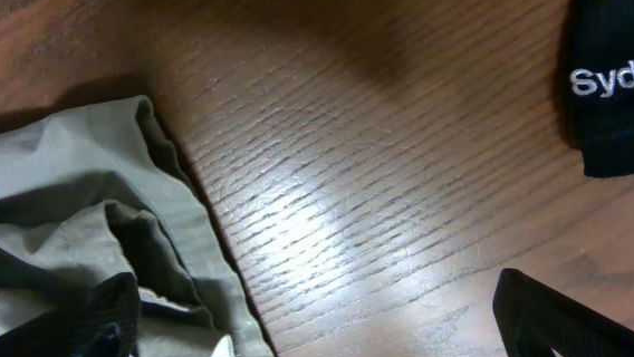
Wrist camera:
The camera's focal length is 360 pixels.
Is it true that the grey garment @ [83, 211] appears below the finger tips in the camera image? No.
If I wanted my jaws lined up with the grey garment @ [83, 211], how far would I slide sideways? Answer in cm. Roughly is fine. Roughly 8 cm to the left.
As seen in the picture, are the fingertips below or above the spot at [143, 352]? The fingertips appear above the spot at [143, 352] in the picture.
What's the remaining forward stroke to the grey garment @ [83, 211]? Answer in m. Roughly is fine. Roughly 0.04 m ahead of the tips.
